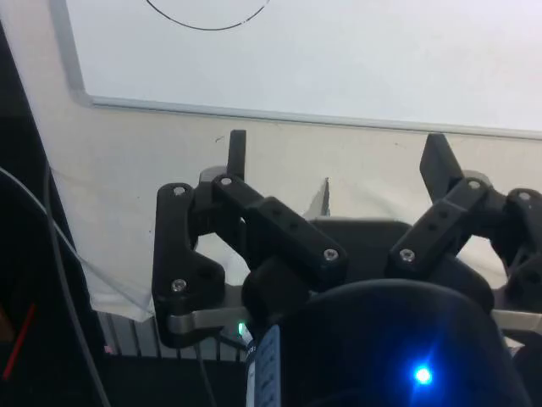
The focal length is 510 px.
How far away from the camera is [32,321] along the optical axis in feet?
3.648

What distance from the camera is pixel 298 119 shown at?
61.6cm

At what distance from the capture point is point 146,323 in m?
0.976

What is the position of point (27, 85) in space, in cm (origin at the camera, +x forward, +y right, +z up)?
(60.7, -28.6, 14.9)

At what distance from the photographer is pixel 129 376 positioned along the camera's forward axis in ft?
3.438

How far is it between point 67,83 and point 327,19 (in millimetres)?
303

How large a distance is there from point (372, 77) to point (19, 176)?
0.559m

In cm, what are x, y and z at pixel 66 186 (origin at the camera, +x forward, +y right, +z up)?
(72.1, -28.7, 3.6)

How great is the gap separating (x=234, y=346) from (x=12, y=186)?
0.486m

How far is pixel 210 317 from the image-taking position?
0.144 meters

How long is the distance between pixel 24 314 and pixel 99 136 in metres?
0.620

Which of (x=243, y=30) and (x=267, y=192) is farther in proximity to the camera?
(x=267, y=192)

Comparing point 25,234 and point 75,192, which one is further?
point 25,234

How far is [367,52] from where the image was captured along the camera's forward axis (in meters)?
0.551

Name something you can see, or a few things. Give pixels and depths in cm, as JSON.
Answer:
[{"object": "white board", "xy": [356, 59], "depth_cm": 55.8}, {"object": "thin black circle", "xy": [207, 20], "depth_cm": 53.2}]

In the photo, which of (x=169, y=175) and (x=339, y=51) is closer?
(x=339, y=51)

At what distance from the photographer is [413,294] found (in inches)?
4.52

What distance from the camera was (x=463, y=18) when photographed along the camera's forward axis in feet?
1.710
